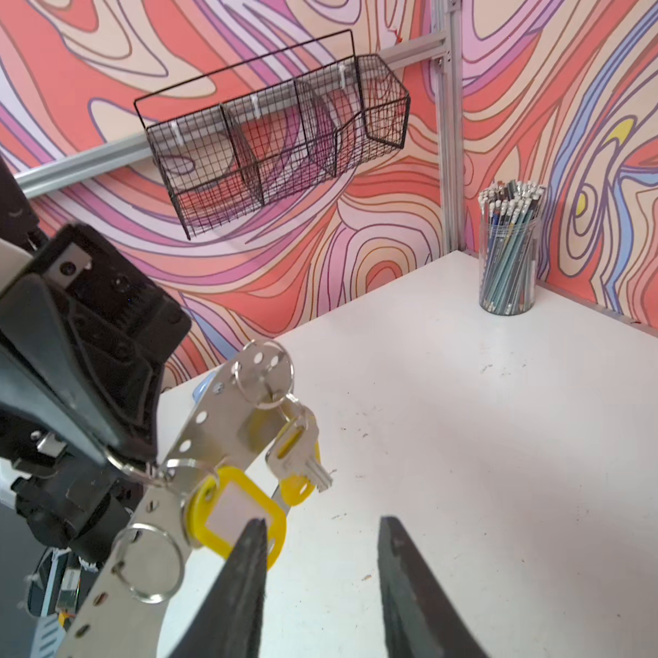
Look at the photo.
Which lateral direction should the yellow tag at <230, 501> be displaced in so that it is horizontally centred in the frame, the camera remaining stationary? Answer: right
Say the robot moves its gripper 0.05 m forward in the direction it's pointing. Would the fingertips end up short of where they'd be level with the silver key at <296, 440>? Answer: no
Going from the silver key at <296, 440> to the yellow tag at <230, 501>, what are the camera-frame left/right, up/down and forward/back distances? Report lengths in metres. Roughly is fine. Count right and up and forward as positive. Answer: -0.02, -0.02, -0.01
